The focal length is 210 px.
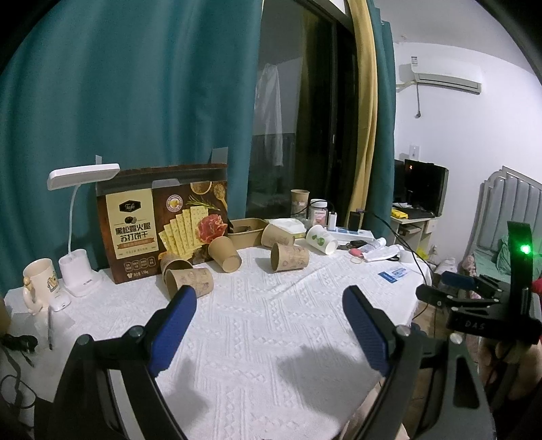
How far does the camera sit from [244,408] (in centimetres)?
19.0

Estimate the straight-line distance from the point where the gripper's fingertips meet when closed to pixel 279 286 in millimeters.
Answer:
342

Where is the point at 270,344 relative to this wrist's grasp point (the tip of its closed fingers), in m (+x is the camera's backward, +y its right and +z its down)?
(-0.172, 0.004, 0.151)

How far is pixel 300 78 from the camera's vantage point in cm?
120.0

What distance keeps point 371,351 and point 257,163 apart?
1511mm

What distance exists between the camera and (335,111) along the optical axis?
43.76 inches

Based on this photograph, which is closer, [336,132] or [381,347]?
[381,347]

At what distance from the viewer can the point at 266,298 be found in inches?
16.53

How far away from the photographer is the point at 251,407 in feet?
0.631

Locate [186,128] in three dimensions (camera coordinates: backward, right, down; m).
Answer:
(-0.529, -0.242, -0.302)

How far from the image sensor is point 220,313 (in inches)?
14.40

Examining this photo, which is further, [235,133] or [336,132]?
[336,132]

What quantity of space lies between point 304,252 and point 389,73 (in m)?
1.639

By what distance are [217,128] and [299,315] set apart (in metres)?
0.539

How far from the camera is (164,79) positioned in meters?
0.407

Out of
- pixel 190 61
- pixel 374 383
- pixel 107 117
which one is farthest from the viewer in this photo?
pixel 190 61

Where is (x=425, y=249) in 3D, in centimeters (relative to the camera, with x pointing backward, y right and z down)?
(-155.0, 148.0, 18.1)

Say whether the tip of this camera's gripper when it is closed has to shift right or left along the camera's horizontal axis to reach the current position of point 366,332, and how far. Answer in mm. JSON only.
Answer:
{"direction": "right", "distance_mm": 47}

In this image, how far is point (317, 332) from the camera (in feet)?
1.080

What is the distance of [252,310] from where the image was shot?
380 mm

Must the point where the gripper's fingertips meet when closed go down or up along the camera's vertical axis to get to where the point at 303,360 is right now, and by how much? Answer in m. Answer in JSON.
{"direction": "down", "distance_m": 0.165}

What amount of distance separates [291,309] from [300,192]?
54.9cm

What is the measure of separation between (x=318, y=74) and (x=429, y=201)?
54.90 inches

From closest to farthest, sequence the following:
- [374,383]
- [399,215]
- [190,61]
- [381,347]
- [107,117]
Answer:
[381,347] < [374,383] < [107,117] < [190,61] < [399,215]

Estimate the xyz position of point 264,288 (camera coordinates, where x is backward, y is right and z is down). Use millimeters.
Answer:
(-449, -8, 130)

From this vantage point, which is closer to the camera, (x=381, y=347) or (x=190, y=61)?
(x=381, y=347)

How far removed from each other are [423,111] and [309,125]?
1.469 meters
